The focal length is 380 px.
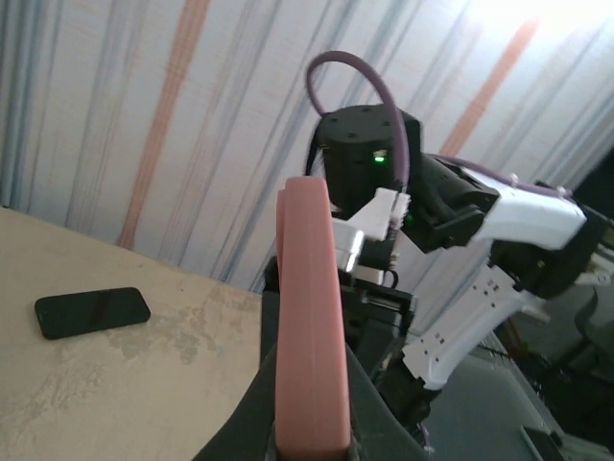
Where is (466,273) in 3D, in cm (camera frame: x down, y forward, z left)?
(10.5, 86.9, -38.2)

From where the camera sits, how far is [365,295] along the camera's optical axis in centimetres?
23.3

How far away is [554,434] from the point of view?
2.654 ft

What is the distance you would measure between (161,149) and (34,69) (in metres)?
0.237

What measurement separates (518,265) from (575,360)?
9.280 feet

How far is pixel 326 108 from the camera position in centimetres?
68.9

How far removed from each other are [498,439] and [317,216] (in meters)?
0.865

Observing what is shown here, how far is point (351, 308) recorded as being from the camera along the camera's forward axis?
0.228m

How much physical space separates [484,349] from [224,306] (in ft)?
2.462

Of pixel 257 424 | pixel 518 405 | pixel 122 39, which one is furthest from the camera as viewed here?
pixel 518 405

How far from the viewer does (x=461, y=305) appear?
51.5 centimetres

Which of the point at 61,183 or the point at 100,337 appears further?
the point at 61,183

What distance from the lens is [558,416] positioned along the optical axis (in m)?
2.321

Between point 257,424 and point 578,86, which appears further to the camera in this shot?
point 578,86

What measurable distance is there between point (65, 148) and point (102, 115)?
99 millimetres

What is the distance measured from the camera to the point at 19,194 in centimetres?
72.4

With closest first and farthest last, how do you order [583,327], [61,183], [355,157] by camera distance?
[355,157], [61,183], [583,327]

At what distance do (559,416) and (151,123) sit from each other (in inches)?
112.46

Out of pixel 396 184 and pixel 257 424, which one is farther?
pixel 396 184

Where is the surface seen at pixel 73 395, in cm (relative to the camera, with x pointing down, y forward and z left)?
(20.6, 45.6, 28.3)

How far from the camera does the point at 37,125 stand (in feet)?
2.196

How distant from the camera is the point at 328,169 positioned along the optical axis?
277 millimetres

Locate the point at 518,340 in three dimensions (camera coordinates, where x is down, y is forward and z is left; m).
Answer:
(0.808, 2.669, -1.551)
